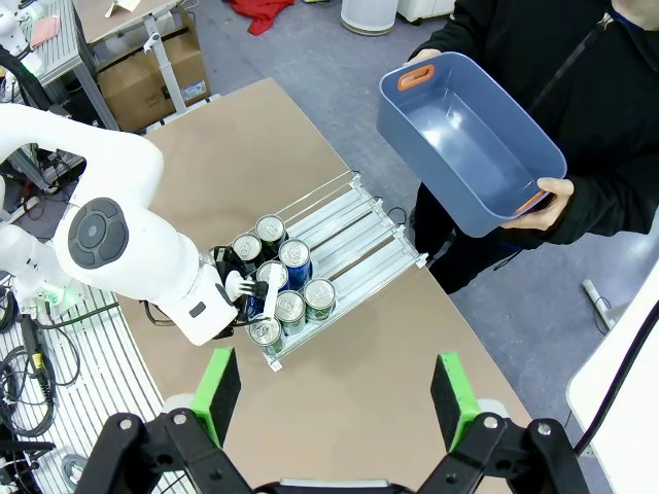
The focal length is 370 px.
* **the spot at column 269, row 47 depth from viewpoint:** 2.2 m
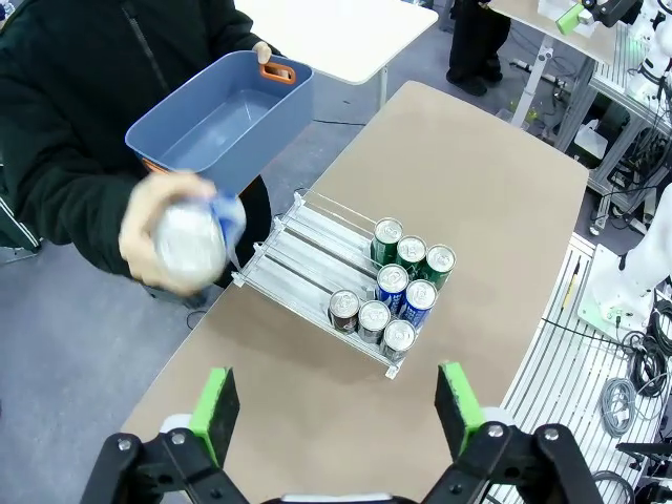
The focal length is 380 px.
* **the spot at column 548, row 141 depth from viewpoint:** 2.1 m
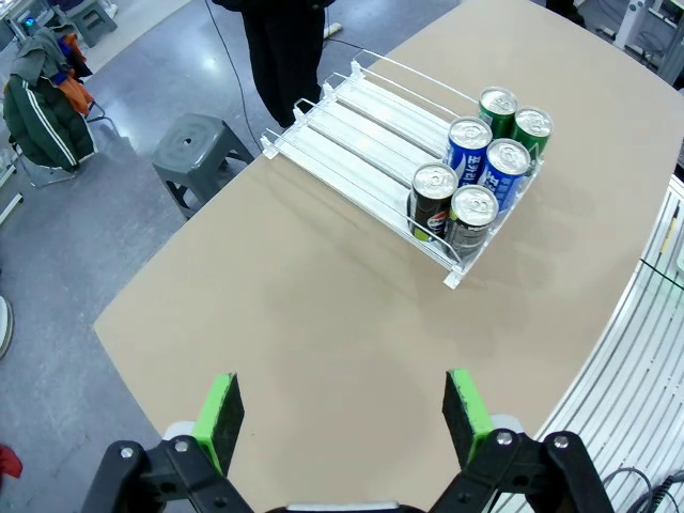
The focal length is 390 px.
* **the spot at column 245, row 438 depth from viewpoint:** 0.5 m
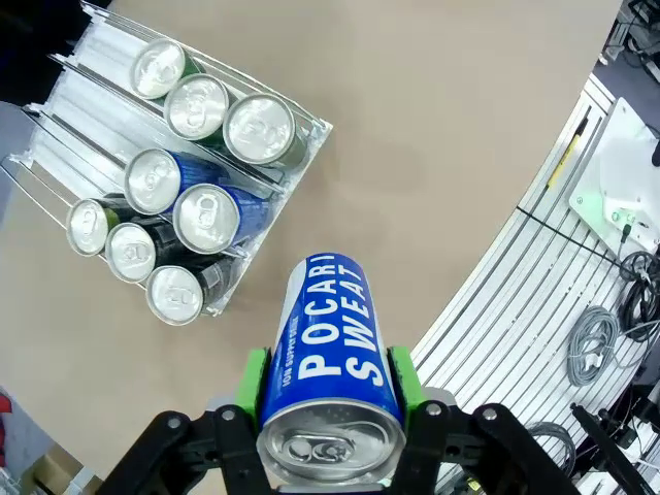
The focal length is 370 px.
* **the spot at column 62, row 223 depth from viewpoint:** 0.4 m
